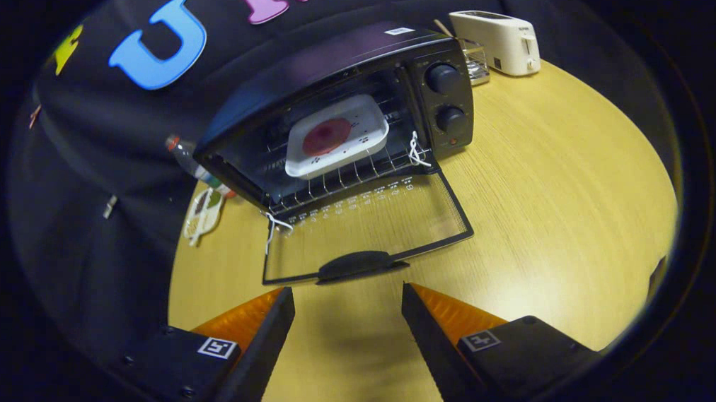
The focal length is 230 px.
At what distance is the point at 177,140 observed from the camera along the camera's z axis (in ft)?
1.083

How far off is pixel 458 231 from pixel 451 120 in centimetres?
14.9

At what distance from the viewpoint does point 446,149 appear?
11.39 inches

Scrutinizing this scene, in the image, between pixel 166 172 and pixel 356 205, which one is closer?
pixel 356 205

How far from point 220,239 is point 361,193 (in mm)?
312

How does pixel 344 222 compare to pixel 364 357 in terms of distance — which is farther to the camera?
pixel 344 222

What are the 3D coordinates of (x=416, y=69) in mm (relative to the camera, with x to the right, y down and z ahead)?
(59, -146, 182)

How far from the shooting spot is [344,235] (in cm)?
31.2

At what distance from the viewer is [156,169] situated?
624mm

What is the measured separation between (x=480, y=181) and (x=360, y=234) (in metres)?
0.188

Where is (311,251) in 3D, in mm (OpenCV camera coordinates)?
(-65, 82, 313)

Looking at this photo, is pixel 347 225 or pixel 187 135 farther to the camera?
pixel 187 135

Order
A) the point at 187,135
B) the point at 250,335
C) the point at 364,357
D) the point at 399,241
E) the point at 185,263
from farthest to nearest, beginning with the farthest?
the point at 187,135 → the point at 185,263 → the point at 399,241 → the point at 364,357 → the point at 250,335

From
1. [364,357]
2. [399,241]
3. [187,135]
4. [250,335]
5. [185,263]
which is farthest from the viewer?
[187,135]

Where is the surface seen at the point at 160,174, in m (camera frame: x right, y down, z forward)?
(-0.793, -0.112, 0.648)

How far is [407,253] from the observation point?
0.848ft

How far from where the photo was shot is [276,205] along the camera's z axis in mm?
336

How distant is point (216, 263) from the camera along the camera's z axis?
1.188 feet

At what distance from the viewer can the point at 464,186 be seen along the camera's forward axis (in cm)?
29.3

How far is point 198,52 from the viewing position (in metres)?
0.384

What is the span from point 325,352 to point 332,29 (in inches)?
31.92

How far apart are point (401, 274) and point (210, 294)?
341 millimetres

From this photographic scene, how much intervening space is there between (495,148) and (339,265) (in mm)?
313
